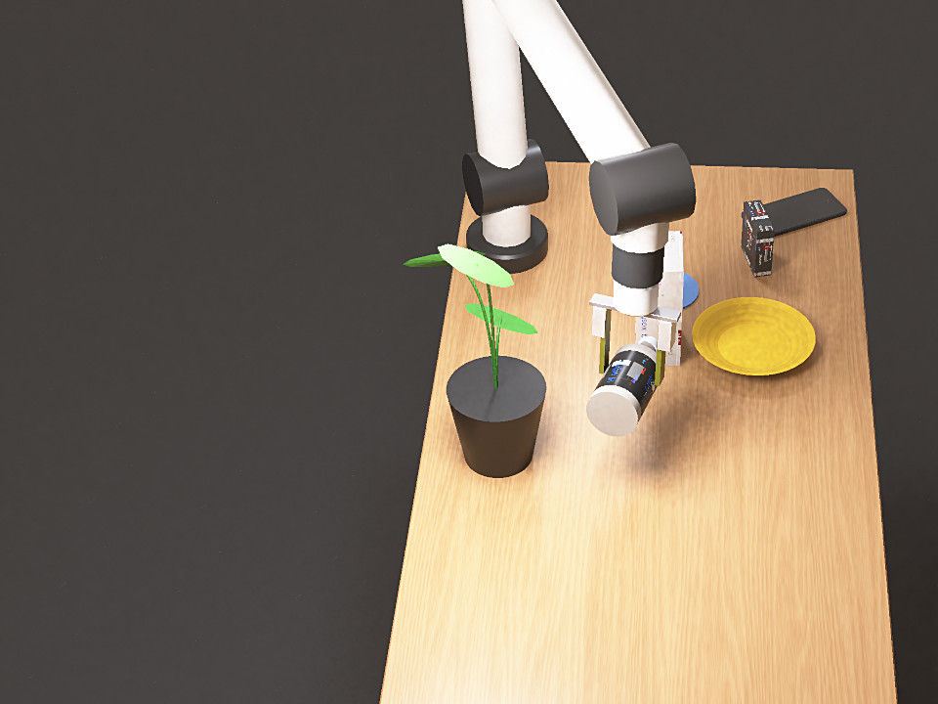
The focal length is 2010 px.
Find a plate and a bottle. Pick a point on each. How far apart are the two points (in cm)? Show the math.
Plate: at (753, 335), depth ≈ 289.0 cm
Bottle: at (624, 389), depth ≈ 256.4 cm
Difference in the image plane ≈ 22.3 cm
Depth difference = 289.0 - 256.4 = 32.6 cm
Straight-line distance = √(difference in the image plane² + depth difference²) = √(22.3² + 32.6²) = 39.5 cm
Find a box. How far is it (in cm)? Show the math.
Location: (757, 238)
Edges: (755, 276), (760, 200)
Span in the image = √((760 - 755)² + (276 - 200)²) = 76 px
Physical span ≈ 11.4 cm
Distance from the camera = focal length × physical span / span in the image = 2010 × 11.4 / 76 = 301.5 cm
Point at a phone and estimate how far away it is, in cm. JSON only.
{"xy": [803, 210], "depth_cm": 311.0}
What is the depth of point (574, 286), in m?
2.999
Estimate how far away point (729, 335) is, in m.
2.892
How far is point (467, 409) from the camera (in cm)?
261.8
